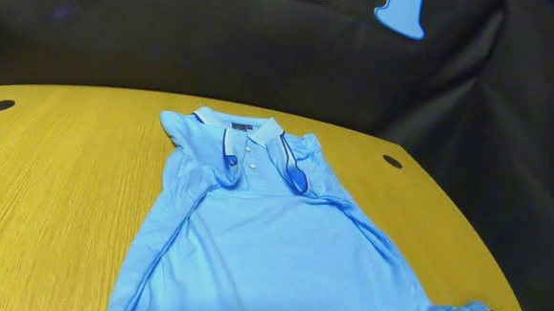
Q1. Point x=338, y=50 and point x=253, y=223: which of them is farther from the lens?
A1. point x=338, y=50

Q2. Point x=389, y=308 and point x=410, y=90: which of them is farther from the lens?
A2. point x=410, y=90

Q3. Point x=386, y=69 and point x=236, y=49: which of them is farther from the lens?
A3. point x=386, y=69

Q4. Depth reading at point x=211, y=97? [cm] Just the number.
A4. 63.3

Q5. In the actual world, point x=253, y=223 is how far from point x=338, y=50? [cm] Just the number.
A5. 50.1

